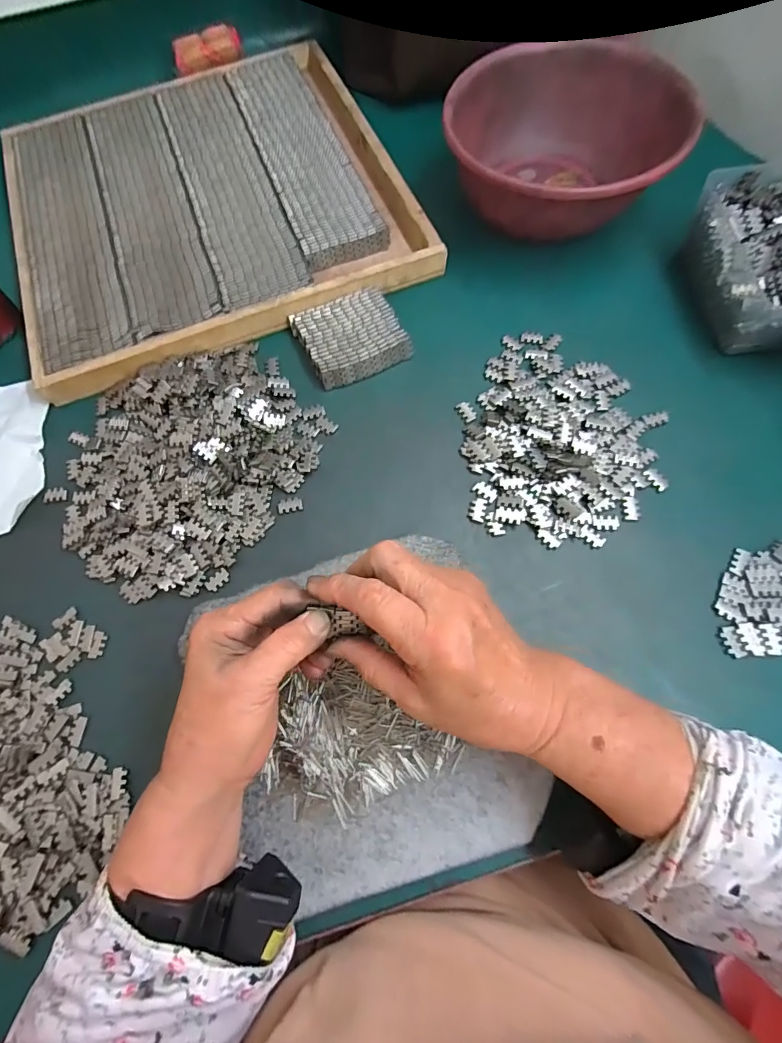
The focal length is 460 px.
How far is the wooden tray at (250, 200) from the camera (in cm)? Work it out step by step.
Edges: (25, 340), (420, 205)
Real size ≈ 44.7 cm
Size in pixels = √((420 - 25)² + (340 - 205)²) = 417 px
Distance from the camera = focal length · real size / size in pixels = 460 · 44.7 / 417 = 49.3 cm
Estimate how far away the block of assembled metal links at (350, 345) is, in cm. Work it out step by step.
Edges: (305, 356), (397, 318)
Real size ≈ 9.2 cm
Size in pixels = √((397 - 305)² + (356 - 318)²) = 100 px
Distance from the camera = focal length · real size / size in pixels = 460 · 9.2 / 100 = 42.3 cm
